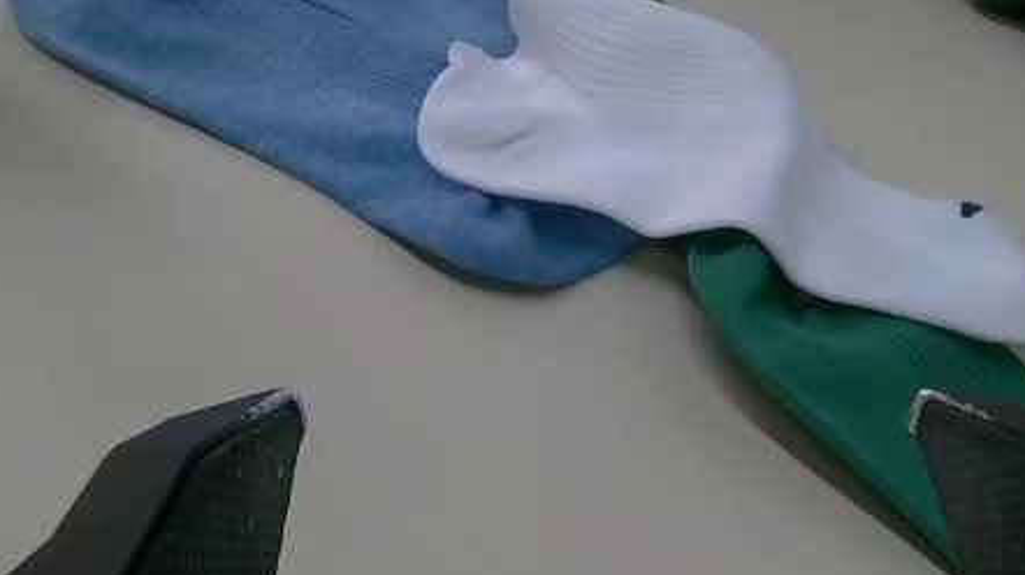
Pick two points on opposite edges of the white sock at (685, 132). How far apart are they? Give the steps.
Physical size ≈ 17.8 cm
Edge pixels: (450, 54), (1022, 244)
Size in pixels = √((1022 − 450)² + (244 − 54)²) = 603 px
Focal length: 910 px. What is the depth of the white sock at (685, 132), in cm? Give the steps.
Depth = focal length × physical size / size in pixels = 910 × 17.8 / 603 = 26.9 cm
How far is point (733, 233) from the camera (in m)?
0.235
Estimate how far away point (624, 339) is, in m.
0.231
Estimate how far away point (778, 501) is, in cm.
20.5
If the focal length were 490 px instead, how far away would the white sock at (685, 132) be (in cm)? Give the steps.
Depth = focal length × physical size / size in pixels = 490 × 17.8 / 603 = 14.5 cm
